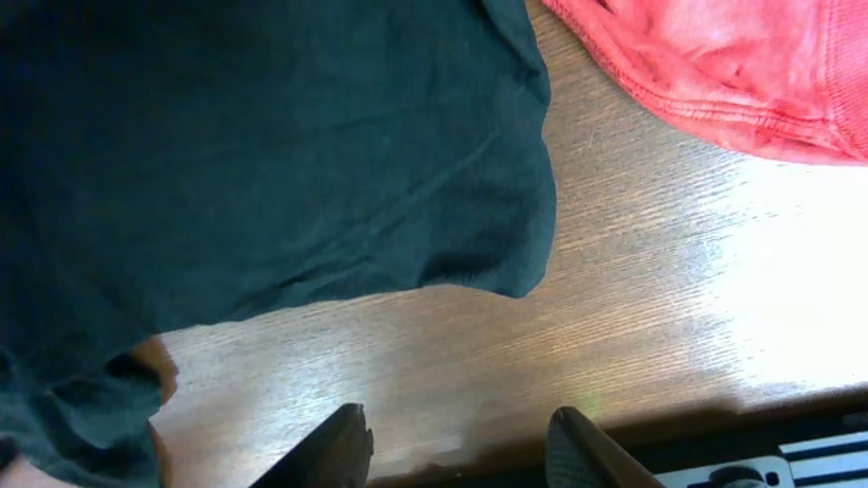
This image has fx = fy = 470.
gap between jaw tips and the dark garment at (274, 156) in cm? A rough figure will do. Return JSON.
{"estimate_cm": 20}
